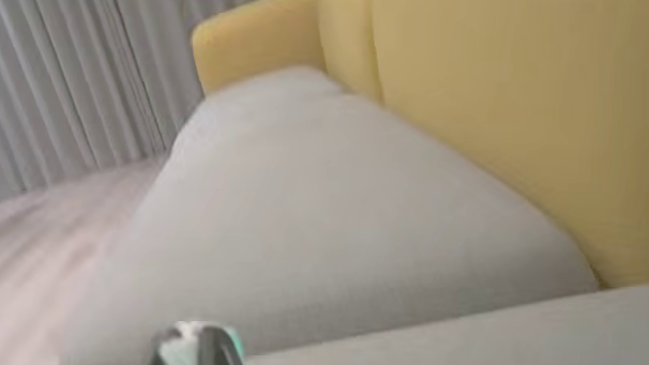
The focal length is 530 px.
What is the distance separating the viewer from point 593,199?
0.588 meters

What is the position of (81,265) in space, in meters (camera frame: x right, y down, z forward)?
(-0.865, 0.280, 1.783)

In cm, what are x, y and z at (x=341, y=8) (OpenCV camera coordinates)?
(3.6, -54.7, 192.2)

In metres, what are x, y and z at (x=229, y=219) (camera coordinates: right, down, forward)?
(-0.119, 0.045, 0.685)

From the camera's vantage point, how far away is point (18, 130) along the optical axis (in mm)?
3472

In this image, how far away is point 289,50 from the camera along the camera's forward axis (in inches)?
106.66

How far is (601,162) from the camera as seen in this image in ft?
1.877

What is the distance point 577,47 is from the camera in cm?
59.1

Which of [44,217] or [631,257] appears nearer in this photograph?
[631,257]

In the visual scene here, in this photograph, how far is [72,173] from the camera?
3590 millimetres

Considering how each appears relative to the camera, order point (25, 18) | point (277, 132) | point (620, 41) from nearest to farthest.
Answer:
point (620, 41) → point (277, 132) → point (25, 18)

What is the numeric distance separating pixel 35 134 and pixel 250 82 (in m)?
1.917

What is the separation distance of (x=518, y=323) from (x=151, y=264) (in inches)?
16.49

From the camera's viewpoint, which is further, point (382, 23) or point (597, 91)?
point (382, 23)

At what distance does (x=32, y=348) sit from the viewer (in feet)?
4.046

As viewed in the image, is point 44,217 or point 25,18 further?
point 25,18

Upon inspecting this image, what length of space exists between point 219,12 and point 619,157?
3.254 meters

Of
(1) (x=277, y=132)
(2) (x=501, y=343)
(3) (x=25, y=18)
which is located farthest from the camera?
(3) (x=25, y=18)

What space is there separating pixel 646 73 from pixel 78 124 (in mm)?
3587

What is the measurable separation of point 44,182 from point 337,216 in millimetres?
3561

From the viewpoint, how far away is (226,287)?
1.776ft

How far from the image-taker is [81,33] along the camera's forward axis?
3405mm

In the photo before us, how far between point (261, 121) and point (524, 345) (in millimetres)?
1023
